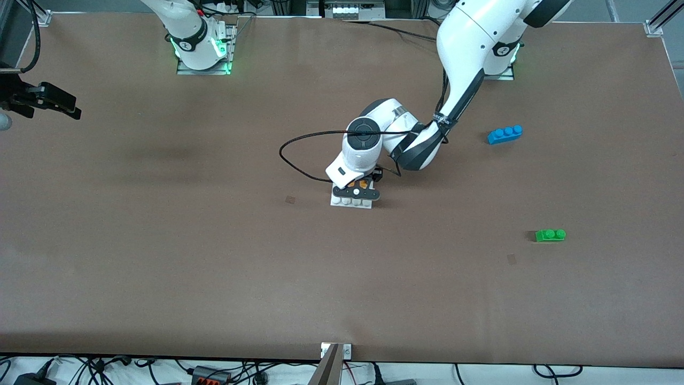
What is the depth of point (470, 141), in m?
1.172
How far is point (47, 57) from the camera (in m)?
1.293
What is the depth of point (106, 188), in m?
1.126
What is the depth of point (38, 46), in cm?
130.9
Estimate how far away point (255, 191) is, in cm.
112.3
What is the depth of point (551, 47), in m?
1.300
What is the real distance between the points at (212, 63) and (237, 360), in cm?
100.6
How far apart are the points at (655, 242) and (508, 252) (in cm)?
45.4
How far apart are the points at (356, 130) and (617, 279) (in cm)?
92.7
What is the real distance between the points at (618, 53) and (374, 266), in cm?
121.3
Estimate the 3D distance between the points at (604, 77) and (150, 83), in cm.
163.8
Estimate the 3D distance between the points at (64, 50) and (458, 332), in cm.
167.6
